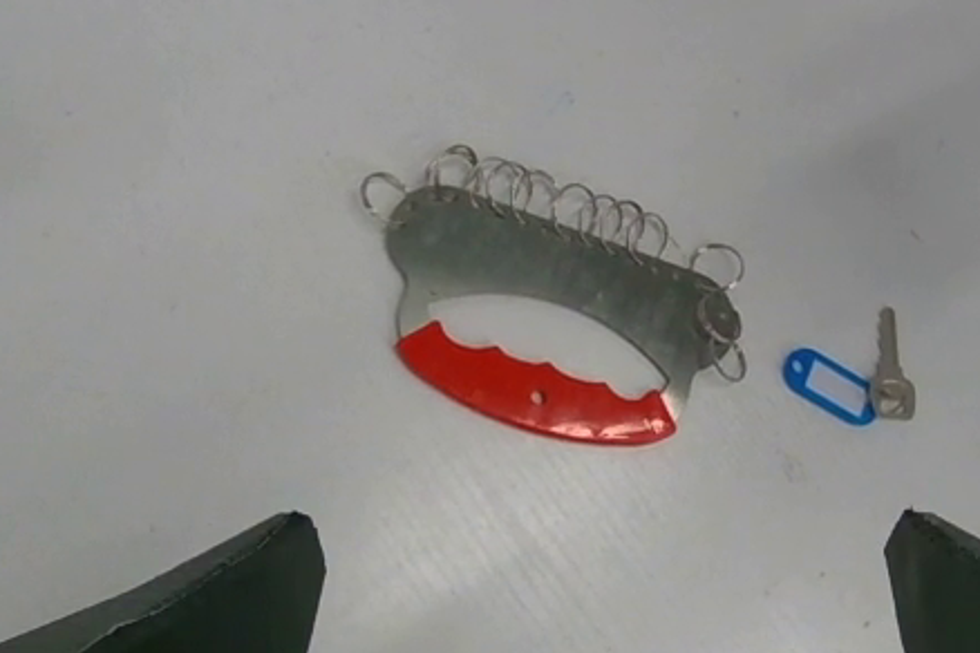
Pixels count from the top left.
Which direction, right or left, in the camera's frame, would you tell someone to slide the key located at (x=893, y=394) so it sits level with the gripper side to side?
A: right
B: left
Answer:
B
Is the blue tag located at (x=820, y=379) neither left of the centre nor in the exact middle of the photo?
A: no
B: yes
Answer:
B
